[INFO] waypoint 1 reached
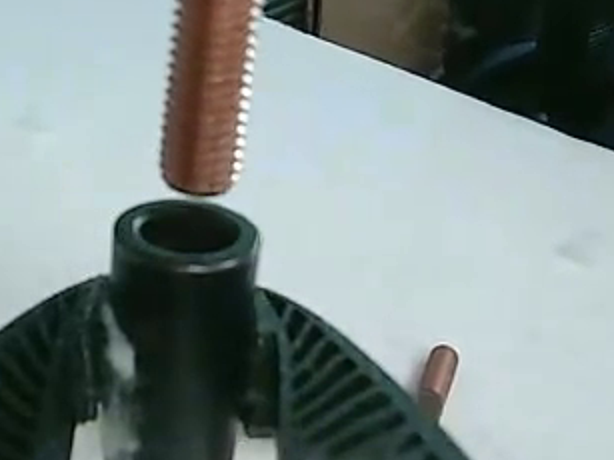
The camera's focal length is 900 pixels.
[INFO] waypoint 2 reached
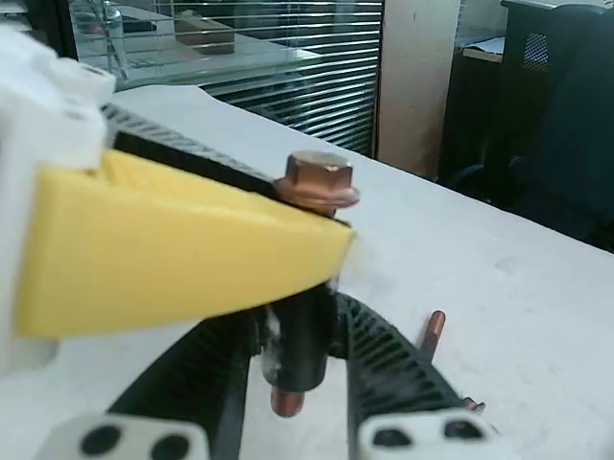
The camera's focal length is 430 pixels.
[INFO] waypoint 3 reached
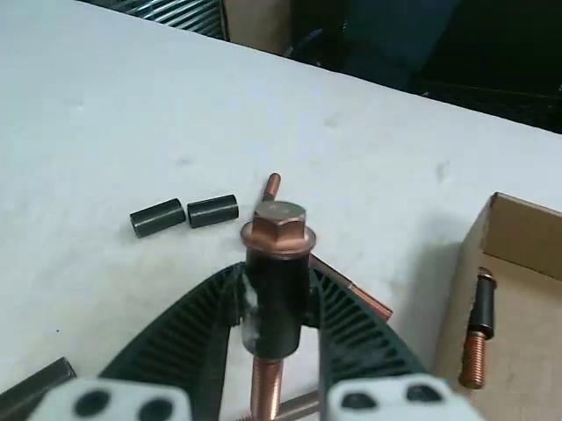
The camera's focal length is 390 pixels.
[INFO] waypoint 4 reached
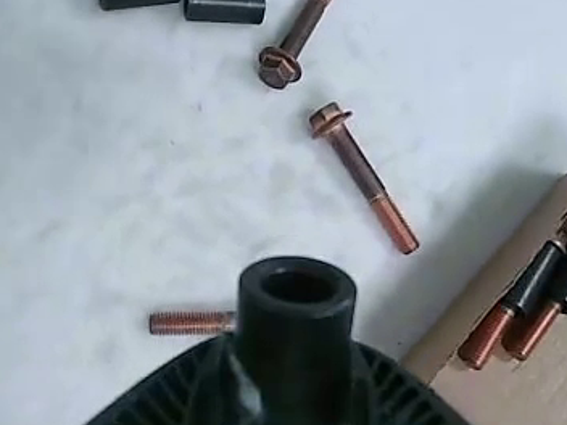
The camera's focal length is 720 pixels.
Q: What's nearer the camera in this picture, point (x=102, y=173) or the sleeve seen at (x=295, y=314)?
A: The sleeve seen at (x=295, y=314)
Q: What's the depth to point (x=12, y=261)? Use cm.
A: 28.3 cm
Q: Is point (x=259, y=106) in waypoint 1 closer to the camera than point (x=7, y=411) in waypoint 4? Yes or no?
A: No
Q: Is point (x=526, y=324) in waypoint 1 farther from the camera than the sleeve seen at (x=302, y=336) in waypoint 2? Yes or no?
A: Yes
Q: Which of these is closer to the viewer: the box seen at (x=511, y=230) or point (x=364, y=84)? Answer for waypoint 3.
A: The box seen at (x=511, y=230)
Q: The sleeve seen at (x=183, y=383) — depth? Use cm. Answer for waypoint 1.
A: 11.9 cm
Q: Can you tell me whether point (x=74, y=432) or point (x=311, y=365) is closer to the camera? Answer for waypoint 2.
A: Point (x=74, y=432)
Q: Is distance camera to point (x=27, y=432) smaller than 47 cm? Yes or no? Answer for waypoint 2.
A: Yes
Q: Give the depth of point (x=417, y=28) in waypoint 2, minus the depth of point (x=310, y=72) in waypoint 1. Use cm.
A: 58.4 cm
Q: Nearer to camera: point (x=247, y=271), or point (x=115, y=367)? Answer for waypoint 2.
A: Point (x=247, y=271)
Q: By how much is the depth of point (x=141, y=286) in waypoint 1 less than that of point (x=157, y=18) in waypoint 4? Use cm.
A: 20.3 cm
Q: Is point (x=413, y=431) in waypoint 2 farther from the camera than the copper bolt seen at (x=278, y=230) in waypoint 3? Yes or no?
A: No
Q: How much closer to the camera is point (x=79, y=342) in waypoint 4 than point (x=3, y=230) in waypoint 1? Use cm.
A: 6.2 cm
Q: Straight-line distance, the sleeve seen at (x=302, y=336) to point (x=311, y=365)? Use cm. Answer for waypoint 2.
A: 1.1 cm
